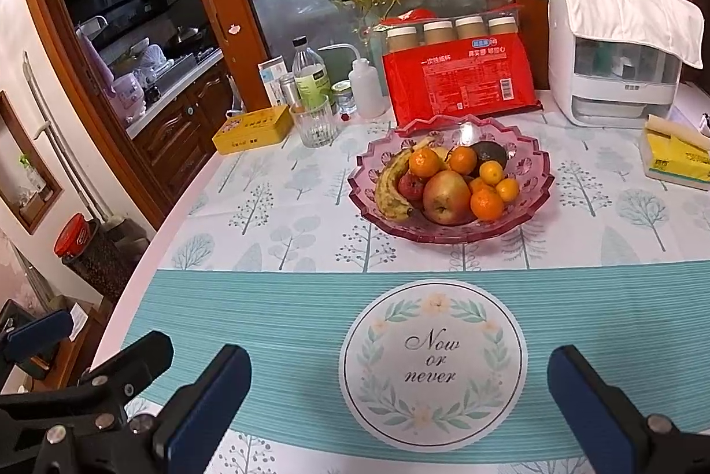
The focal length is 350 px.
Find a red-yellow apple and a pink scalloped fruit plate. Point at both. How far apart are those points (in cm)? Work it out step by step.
Red-yellow apple: pixel (447, 197), depth ≈ 43.6 cm
Pink scalloped fruit plate: pixel (528, 162), depth ≈ 47.4 cm
Difference in the image plane ≈ 13.7 cm
Depth difference = 47.4 - 43.6 = 3.8 cm
Straight-line distance = sqrt(difference in the image plane^2 + depth difference^2) = sqrt(13.7^2 + 3.8^2) = 14.2 cm
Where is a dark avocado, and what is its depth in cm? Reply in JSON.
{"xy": [489, 152], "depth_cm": 47.5}
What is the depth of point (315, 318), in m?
0.422
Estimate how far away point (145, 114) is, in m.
1.187
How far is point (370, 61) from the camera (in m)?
0.769
